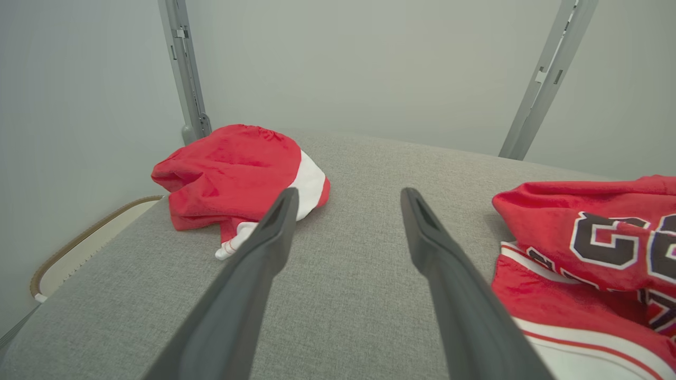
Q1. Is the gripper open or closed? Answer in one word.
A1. Open

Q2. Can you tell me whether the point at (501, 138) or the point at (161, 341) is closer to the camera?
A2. the point at (161, 341)

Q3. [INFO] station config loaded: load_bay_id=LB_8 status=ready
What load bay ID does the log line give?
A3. The load bay ID is LB_8.

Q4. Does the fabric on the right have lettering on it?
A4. Yes, it has lettering on it.

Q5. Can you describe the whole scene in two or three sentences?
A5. Two crumpled red and white pieces of fabric lie on a gray, fabric-textured surface, one at the left and one at the right edge. The right one has large black and white lettering. Two gripper fingers reach in from the bottom, and metal posts stand against a pale wall behind the surface.

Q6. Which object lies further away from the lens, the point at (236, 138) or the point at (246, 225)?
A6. the point at (236, 138)

